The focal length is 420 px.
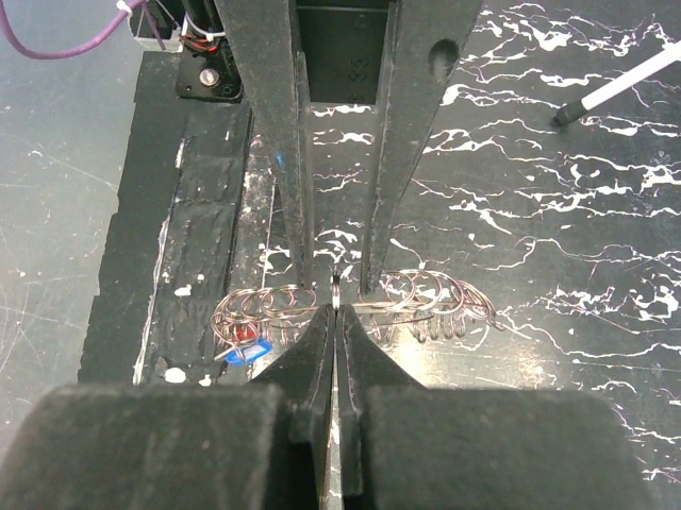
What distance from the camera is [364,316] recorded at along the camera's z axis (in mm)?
387

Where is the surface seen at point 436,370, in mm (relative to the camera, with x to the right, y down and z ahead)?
(86, 100, 373)

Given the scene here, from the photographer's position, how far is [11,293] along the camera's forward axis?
38.4 cm

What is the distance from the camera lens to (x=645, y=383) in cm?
37.4

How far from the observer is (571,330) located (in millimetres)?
384

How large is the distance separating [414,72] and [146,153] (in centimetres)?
38.4

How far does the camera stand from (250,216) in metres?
0.414

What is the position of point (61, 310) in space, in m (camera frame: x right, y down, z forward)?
(-0.258, 0.048, 0.381)

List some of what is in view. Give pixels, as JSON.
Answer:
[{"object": "keyring", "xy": [447, 298]}]

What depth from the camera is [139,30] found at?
1.498ft

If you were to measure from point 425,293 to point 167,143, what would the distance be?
29.8 cm

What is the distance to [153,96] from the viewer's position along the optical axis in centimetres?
43.7

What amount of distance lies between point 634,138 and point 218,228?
0.440 meters

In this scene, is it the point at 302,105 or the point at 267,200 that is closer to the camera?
the point at 302,105

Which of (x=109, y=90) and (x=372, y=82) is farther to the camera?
(x=109, y=90)

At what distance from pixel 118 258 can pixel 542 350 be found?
40.4 centimetres

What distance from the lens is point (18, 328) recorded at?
0.376 metres

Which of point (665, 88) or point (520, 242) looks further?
point (665, 88)
